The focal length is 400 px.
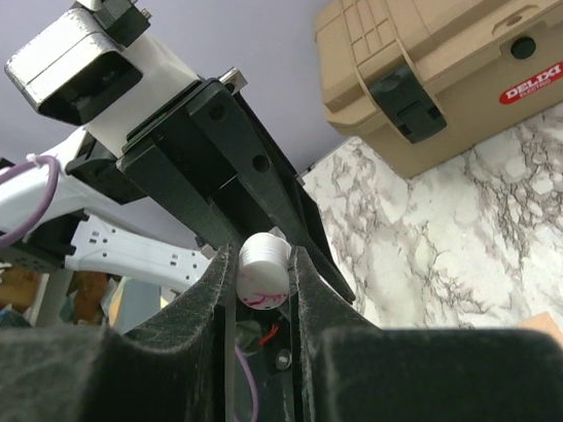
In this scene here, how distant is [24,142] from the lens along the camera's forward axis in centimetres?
71.2

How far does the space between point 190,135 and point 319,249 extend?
0.088 m

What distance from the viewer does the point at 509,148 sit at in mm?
528

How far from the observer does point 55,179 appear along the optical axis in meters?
0.352

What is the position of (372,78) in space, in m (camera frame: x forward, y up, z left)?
(0.456, 0.151, -0.104)

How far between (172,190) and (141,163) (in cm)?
2.0

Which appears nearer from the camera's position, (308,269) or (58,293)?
(308,269)

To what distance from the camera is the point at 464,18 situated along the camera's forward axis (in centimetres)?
40.5

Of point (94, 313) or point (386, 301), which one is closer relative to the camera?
point (386, 301)

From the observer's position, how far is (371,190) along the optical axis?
0.660 meters

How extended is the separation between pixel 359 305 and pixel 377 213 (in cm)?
14.6

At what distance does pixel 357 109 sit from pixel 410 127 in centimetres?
6.8

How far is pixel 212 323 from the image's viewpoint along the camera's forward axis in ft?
0.267

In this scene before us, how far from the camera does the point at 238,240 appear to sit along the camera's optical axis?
203 mm

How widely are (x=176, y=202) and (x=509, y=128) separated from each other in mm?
509

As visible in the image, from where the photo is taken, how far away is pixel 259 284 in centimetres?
13.7

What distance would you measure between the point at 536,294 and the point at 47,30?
1.595 feet

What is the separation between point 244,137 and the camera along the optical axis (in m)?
0.196

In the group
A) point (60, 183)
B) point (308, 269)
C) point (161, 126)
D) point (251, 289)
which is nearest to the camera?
point (308, 269)

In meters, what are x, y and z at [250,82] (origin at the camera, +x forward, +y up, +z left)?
(0.698, 0.223, 0.054)

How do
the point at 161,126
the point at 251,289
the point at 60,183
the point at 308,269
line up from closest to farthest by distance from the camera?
the point at 308,269 → the point at 251,289 → the point at 161,126 → the point at 60,183

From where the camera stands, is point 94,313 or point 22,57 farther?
point 94,313

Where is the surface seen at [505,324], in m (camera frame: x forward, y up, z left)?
(0.438, -0.124, -0.245)
